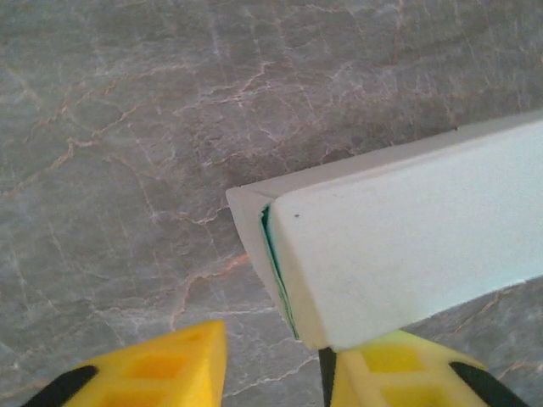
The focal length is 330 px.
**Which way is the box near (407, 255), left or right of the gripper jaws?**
Right for the box near (407, 255).

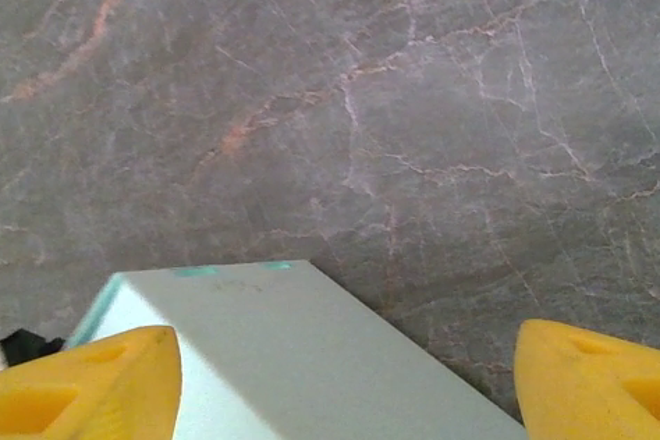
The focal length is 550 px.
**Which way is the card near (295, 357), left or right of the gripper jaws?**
Left for the card near (295, 357).

